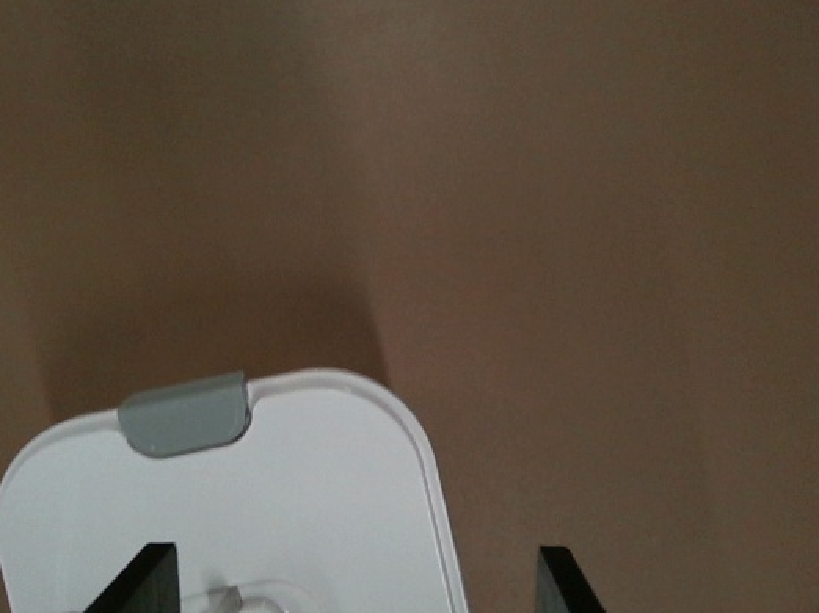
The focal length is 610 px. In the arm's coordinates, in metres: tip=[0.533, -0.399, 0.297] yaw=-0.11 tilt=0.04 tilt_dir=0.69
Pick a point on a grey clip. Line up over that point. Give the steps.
Grey clip: at (185, 414)
Going straight down, the gripper lands at: (367, 455)
Gap right in the image ≈ -0.089 m
Gap up in the image ≈ 0.022 m
Image right, in the arm's axes = (cos(yaw), sin(yaw)) = (cos(-0.11), sin(-0.11)) = (0.994, -0.110)
Image up, in the arm's axes = (-sin(yaw), cos(yaw)) = (0.110, 0.994)
Move = gap right × image right + gap up × image up = -0.089 × (0.994, -0.110) + 0.022 × (0.110, 0.994) = (-0.086, 0.032) m
Target = tip + move = (0.533, -0.399) + (-0.086, 0.032) = (0.447, -0.367) m
Distance to move = √((-0.086)² + 0.032²) = 0.092 m
Already lined up (within 0.02 m)? 0.092 ≥ 0.02, so no
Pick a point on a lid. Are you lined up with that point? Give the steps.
Lid: at (311, 469)
Going straight down, the gripper lands at: (367, 455)
Gap right in the image ≈ -0.028 m
Gap up in the image ≈ -0.007 m
Image right, in the arm's axes = (cos(yaw), sin(yaw)) = (cos(-0.11), sin(-0.11)) = (0.994, -0.110)
Image up, in the arm's axes = (-sin(yaw), cos(yaw)) = (0.110, 0.994)
Move = gap right × image right + gap up × image up = -0.028 × (0.994, -0.110) + (-0.007) × (0.110, 0.994) = (-0.029, -0.004) m
Target = tip + move = (0.533, -0.399) + (-0.029, -0.004) = (0.504, -0.403) m
Distance to move = √((-0.029)² + (-0.004)²) = 0.029 m
Lined up (within 0.02 m)? 0.029 ≥ 0.02, so no
